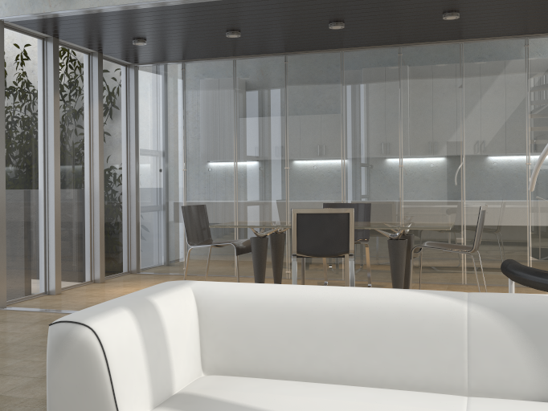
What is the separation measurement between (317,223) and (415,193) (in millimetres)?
2300

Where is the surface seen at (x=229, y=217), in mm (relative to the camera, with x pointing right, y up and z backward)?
(-551, -152, -8770)

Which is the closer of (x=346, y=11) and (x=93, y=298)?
(x=346, y=11)

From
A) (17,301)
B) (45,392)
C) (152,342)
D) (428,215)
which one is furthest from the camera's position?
(428,215)

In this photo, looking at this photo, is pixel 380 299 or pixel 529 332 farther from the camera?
pixel 380 299

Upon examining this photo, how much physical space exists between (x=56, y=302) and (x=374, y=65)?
4.35 meters

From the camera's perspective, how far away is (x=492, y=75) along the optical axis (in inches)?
309

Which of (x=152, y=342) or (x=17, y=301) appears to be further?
(x=17, y=301)

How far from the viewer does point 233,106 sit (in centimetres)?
872

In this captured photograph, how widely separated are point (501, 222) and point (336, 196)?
1.83 m

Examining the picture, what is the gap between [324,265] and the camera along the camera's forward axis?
25.7ft

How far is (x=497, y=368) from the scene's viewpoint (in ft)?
8.41

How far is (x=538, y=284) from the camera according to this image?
11.5 ft

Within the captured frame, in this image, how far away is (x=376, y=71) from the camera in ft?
26.9

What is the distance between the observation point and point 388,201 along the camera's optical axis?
8187 mm

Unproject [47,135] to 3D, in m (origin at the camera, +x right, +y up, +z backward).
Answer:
(-2.38, 0.74, -7.32)

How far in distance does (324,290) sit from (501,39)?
588 centimetres

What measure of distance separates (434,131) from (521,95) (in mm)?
977

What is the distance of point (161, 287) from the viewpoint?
289 cm

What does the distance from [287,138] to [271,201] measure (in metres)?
0.78

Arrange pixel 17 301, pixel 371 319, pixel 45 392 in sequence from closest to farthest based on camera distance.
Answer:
1. pixel 371 319
2. pixel 45 392
3. pixel 17 301

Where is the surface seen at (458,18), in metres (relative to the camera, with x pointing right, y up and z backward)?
(1.71, 1.74, -6.66)

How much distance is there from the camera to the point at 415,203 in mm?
8104
